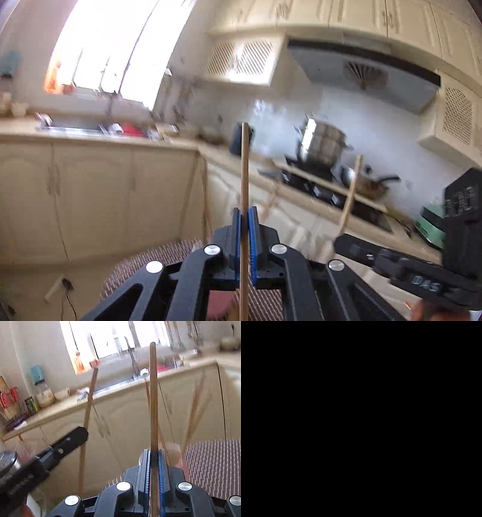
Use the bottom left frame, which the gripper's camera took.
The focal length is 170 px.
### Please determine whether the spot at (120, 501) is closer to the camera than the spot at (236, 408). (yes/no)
yes

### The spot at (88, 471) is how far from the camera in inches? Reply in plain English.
The z-distance from the camera to the spot at (88, 471) is 48.2 inches.

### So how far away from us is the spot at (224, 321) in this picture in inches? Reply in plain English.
The camera's distance to the spot at (224, 321) comes out to 51.1 inches.

